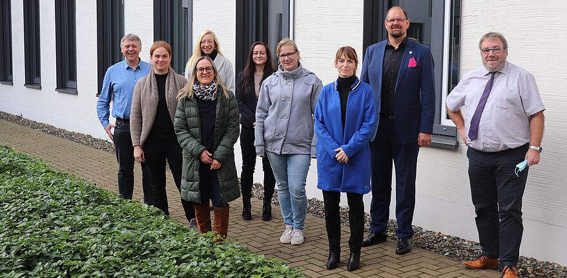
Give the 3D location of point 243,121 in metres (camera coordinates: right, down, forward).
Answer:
(-0.42, -0.19, 7.75)

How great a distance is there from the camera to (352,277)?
578cm

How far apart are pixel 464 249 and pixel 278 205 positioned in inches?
105

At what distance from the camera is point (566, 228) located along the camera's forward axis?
19.6ft

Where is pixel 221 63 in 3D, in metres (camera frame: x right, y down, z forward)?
(-0.67, -0.82, 7.94)

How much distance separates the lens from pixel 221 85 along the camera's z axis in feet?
21.1

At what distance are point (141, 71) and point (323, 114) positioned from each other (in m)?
2.56

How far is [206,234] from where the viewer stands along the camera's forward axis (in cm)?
438

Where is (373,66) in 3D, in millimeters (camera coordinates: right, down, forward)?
(823, -664, 6672)

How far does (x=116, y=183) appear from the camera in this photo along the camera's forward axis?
33.4ft

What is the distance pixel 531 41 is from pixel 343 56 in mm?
1610

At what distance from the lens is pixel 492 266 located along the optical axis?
5992 millimetres

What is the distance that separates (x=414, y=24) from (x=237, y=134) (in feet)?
8.13

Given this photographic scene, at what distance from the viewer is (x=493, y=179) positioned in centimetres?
579

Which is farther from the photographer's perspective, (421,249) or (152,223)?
(421,249)

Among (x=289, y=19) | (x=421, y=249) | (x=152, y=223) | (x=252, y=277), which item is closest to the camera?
(x=252, y=277)

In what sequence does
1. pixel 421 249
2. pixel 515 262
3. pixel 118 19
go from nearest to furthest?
pixel 515 262
pixel 421 249
pixel 118 19

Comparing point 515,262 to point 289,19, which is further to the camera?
point 289,19

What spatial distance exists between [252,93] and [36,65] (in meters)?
13.8

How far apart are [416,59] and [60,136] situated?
11.2 m

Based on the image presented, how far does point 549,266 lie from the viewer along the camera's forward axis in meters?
5.98

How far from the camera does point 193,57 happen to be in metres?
7.88
